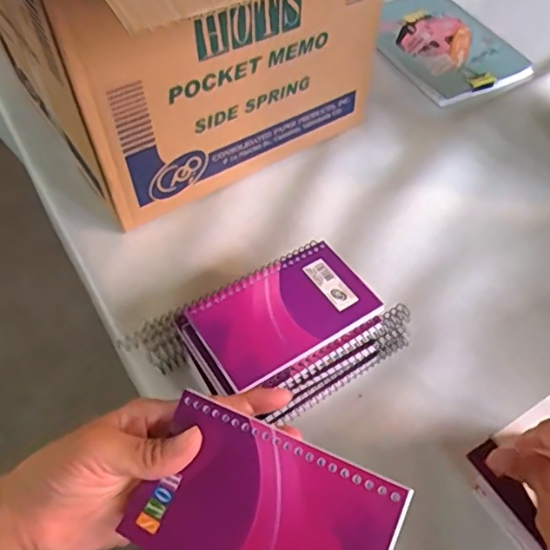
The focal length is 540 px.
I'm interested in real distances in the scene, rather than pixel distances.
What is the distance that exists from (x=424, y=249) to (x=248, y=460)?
32.1 centimetres

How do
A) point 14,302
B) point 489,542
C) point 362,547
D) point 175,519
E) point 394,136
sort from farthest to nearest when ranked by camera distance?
point 14,302, point 394,136, point 489,542, point 175,519, point 362,547

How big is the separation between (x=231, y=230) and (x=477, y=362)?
260mm

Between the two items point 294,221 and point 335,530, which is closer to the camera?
point 335,530

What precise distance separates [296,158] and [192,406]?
364mm

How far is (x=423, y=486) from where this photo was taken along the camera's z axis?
386mm

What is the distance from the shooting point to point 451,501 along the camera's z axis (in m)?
0.384

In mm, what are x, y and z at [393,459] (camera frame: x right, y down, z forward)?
(89, 138, 399)

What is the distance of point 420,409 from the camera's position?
1.386 feet

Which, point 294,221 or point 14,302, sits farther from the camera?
point 14,302

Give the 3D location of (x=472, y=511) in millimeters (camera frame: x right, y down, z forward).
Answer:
(143, 171, 381)

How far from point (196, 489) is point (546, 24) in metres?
0.850

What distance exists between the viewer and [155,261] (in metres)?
0.512

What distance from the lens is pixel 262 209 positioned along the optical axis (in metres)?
0.558

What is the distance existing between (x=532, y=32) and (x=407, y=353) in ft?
2.014

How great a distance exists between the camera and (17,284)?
1639 mm

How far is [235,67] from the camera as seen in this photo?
0.472 meters

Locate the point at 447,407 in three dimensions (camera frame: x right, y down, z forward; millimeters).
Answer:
(137, 106, 423)

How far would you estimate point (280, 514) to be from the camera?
0.828ft

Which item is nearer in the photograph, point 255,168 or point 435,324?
point 435,324

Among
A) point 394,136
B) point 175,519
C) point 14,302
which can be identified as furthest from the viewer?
point 14,302

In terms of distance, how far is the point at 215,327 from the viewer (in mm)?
411

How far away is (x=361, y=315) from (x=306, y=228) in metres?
0.151
